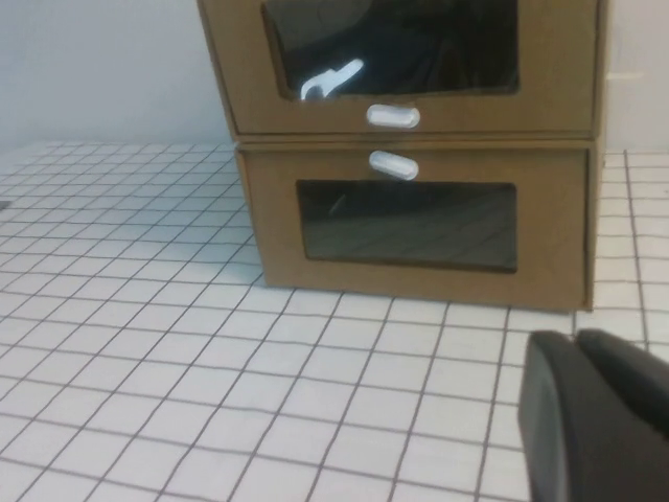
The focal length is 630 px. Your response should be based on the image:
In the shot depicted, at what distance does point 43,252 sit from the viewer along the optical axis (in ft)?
2.414

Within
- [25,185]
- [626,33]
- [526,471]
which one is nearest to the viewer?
[526,471]

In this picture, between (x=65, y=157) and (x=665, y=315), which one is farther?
(x=65, y=157)

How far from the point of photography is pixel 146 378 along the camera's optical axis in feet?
1.635

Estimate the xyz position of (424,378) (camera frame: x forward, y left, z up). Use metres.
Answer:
(0.451, -0.070, -0.086)

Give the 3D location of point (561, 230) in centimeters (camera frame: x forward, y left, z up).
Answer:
(45.6, -16.9, 2.0)

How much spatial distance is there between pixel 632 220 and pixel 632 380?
58.0cm

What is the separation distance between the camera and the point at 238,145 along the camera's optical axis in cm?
52.1

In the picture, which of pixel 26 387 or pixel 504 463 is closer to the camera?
pixel 504 463

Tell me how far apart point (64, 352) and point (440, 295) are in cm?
32.5

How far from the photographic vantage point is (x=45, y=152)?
1.099 metres

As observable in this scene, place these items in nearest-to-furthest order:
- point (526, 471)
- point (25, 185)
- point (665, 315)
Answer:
point (526, 471), point (665, 315), point (25, 185)

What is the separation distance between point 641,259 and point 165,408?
408 mm

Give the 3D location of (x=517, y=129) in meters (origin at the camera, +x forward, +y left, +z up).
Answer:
(0.429, -0.130, 0.087)

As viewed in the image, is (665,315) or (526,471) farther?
(665,315)

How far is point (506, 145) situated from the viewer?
0.437 meters

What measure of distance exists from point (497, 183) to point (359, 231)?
0.122 meters

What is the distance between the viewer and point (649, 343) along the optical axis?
448mm

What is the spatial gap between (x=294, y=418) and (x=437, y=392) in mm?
100

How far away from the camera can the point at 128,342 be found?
54.6 centimetres

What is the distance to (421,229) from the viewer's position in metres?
0.503

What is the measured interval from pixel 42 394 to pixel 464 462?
0.327m

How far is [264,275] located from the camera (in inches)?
23.17
